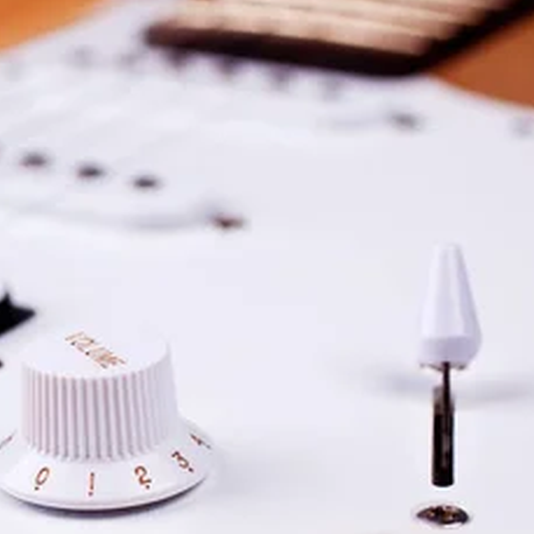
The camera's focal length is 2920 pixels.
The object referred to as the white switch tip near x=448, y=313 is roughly 1.4 cm long.
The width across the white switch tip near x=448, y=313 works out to 0.6 cm.
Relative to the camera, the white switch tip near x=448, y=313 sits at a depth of 34.4 cm.
